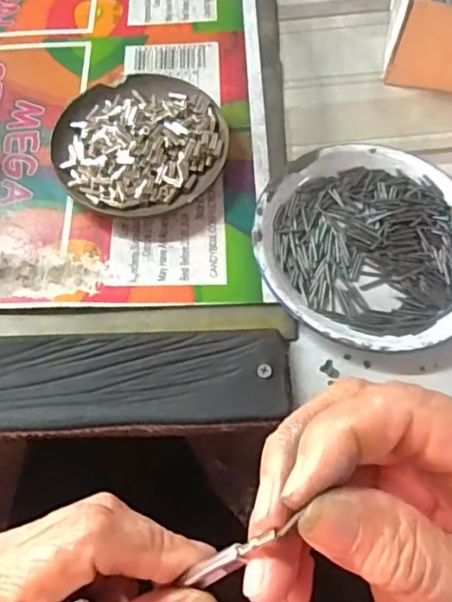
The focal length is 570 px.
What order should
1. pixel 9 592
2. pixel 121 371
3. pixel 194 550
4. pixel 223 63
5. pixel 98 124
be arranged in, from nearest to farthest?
pixel 9 592, pixel 194 550, pixel 121 371, pixel 98 124, pixel 223 63

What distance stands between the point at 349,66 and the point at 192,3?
138 millimetres

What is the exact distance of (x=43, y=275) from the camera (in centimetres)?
33.8

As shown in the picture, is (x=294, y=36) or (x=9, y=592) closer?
(x=9, y=592)

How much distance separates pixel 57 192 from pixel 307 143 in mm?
173

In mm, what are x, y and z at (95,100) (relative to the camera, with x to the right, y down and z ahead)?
(-91, -140, 376)

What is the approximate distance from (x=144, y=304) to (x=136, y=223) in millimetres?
56

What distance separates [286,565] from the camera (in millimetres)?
172

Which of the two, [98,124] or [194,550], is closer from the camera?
[194,550]

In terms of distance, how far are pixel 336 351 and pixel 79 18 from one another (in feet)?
1.08

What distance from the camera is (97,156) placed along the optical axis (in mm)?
350

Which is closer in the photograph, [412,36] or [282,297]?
[282,297]

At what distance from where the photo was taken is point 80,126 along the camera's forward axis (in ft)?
1.21

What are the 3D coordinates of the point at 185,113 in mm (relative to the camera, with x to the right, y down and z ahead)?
(-28, -126, 369)

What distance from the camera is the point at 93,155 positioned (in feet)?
1.16

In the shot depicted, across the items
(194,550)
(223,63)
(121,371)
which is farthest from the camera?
(223,63)

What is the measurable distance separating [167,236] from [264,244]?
0.06 metres

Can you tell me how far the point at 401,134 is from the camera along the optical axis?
0.39 m

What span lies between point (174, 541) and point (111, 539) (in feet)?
0.08

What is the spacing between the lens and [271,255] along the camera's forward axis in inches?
13.46

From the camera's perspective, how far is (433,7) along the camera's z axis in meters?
0.35

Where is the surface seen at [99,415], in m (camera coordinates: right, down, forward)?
(-0.068, 0.060, 0.307)

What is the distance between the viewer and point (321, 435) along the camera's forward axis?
0.525 feet
